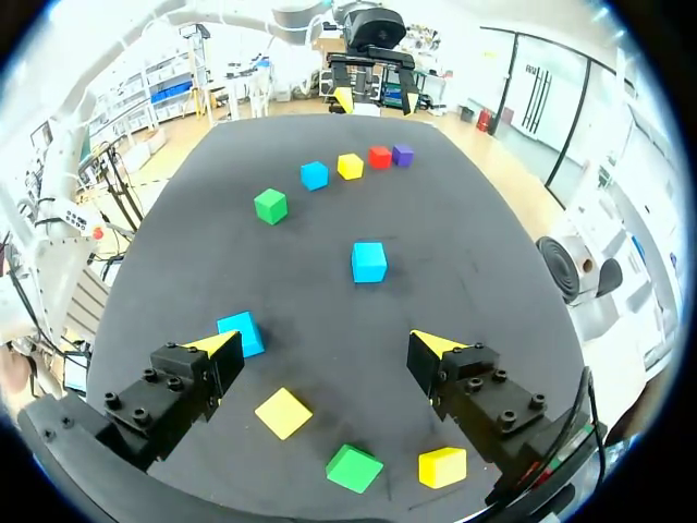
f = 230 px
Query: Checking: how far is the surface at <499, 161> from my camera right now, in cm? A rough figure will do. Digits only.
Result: 240
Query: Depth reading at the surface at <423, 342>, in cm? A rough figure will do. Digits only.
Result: 9
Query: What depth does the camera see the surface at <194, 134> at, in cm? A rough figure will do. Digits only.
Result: 244
